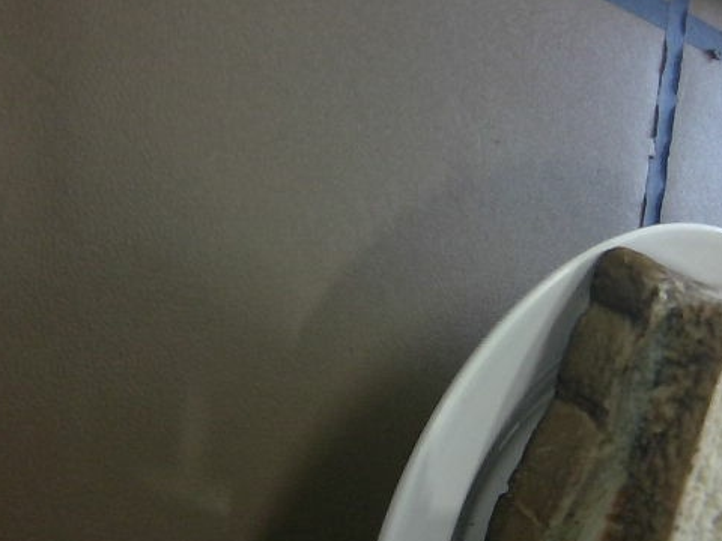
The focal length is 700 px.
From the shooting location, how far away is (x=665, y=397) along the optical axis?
150 millimetres

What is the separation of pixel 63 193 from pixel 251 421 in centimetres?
6.4

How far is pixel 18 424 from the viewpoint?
13.5 cm

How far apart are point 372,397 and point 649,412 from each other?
64mm

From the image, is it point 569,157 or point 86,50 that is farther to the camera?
point 569,157

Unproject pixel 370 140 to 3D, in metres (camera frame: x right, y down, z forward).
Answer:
(0.002, -0.032, 0.171)

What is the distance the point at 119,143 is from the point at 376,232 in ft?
0.21

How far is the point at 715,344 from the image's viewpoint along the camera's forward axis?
0.486 feet

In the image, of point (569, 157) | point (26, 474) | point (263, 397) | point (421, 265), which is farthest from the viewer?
point (569, 157)

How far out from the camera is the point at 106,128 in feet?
0.46

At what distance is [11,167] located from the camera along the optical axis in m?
0.13

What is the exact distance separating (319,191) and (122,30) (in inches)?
2.13

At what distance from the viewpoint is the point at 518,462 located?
0.16 meters

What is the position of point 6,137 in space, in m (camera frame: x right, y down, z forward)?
(-0.066, -0.025, 0.131)

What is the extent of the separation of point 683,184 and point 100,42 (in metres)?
0.19

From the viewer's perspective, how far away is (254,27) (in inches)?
6.05

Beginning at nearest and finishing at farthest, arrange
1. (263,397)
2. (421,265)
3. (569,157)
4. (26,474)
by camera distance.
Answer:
(26,474) → (263,397) → (421,265) → (569,157)

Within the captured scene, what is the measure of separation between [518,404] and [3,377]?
107mm

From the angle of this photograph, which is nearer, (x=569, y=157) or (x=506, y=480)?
(x=506, y=480)

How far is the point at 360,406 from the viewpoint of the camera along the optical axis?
17.4 centimetres

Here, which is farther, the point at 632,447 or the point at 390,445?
the point at 390,445

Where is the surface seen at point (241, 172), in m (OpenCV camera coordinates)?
(-0.026, -0.022, 0.154)

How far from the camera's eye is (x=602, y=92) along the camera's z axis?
0.21 metres
